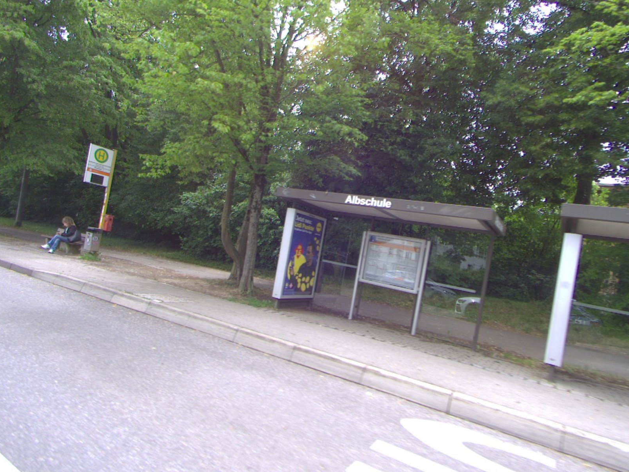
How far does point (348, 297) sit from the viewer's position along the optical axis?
1305 centimetres

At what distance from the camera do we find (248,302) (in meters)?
8.82

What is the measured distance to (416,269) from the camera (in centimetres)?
798

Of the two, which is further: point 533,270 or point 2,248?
point 533,270

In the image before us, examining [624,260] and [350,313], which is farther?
[624,260]

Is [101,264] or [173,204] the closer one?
[101,264]

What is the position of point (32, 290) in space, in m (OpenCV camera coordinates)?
(-5.14, 0.96, 7.35)

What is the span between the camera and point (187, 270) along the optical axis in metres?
14.4

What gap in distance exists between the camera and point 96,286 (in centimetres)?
748

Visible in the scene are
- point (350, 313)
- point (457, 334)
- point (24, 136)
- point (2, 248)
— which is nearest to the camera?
point (457, 334)

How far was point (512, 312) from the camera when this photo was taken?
12.0 meters

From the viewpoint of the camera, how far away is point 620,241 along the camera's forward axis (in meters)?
6.24

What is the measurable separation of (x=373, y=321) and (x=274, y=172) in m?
4.07

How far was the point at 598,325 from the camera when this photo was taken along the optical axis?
36.3 feet

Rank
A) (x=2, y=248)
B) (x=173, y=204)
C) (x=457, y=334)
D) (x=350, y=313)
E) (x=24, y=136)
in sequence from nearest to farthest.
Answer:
(x=457, y=334) < (x=350, y=313) < (x=2, y=248) < (x=24, y=136) < (x=173, y=204)

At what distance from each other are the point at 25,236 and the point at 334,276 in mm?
15735

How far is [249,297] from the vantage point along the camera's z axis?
9.17 meters

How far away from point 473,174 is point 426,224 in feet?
19.8

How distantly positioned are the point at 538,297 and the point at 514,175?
19.6ft

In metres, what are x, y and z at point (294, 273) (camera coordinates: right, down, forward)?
(-0.44, 0.78, 8.50)

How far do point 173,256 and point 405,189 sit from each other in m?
11.2

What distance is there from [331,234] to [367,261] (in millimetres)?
6439

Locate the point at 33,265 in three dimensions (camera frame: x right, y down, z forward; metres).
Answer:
(-6.59, 0.68, 9.46)
